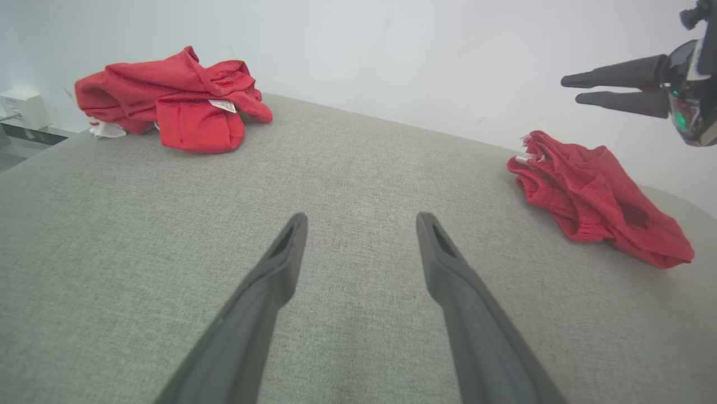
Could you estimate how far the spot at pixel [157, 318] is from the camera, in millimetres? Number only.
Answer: 166
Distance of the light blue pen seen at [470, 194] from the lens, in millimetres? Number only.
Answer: not in view
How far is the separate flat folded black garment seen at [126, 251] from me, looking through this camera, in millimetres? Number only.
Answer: not in view
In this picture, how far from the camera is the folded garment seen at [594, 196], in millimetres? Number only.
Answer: 255
